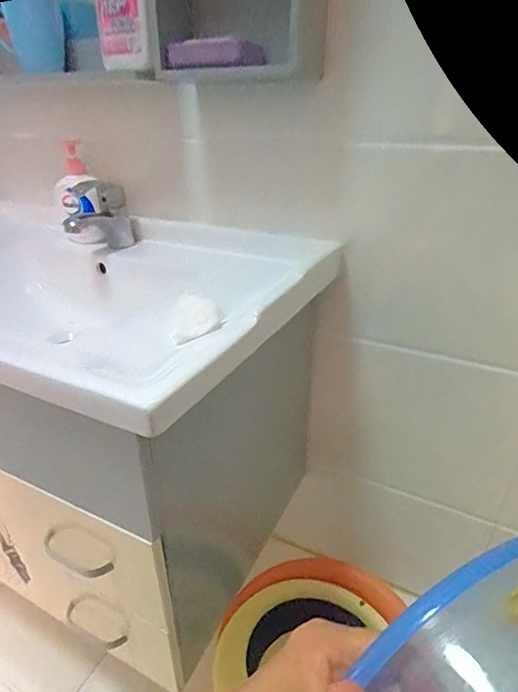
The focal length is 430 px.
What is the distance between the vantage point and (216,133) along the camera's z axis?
79.6 cm

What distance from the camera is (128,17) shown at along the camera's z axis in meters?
0.648

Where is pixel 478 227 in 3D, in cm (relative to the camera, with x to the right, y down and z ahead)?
(37.0, -19.9, 72.6)

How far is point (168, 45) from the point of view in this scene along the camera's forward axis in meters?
0.598

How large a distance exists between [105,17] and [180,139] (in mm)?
233

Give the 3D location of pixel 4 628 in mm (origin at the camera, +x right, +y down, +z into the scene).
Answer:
(-541, 599, 916)

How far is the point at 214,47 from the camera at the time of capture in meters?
0.635

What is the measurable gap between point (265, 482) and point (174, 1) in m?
0.799

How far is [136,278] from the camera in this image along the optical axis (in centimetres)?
84.5

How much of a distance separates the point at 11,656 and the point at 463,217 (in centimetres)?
121.7

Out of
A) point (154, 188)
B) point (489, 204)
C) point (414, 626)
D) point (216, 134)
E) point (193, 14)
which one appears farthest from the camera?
point (154, 188)

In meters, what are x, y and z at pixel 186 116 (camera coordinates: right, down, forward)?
(-0.126, -0.402, 0.756)

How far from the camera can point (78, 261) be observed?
832mm

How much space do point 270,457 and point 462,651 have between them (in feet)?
2.220

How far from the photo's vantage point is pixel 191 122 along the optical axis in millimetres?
772

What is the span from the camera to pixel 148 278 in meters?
0.850

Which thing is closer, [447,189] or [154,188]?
[447,189]

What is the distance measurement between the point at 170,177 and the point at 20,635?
1162mm

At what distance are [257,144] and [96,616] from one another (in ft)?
2.680

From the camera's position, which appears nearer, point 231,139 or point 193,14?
point 193,14

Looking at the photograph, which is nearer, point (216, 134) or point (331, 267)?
point (331, 267)

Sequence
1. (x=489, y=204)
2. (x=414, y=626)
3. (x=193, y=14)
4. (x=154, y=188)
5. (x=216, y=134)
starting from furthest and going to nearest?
(x=154, y=188), (x=216, y=134), (x=489, y=204), (x=193, y=14), (x=414, y=626)
